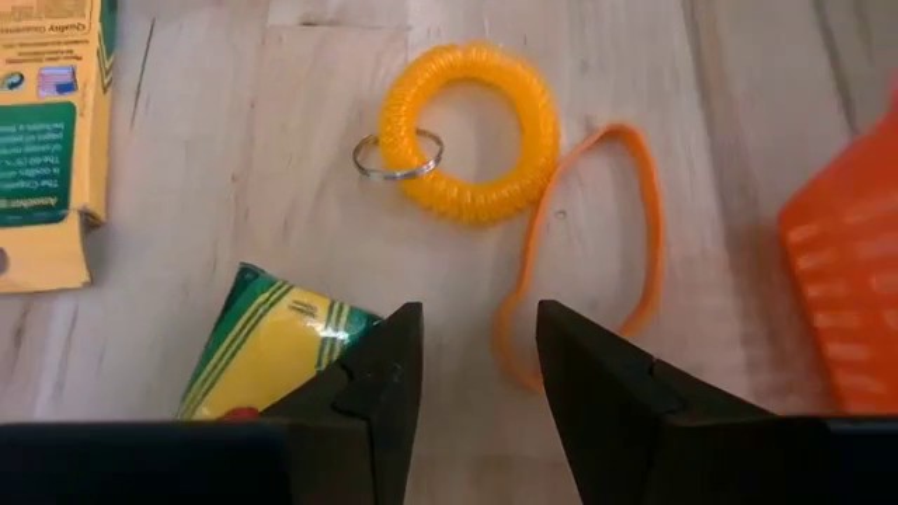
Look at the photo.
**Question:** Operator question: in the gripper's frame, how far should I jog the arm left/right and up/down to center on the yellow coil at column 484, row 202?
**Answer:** 0.1 cm left and 2.5 cm up

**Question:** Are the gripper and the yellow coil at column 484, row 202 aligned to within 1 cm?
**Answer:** nope

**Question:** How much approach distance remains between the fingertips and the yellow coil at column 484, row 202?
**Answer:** 2.2 cm

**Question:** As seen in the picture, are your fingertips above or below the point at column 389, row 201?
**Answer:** below

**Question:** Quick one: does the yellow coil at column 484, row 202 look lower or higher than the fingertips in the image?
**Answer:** higher

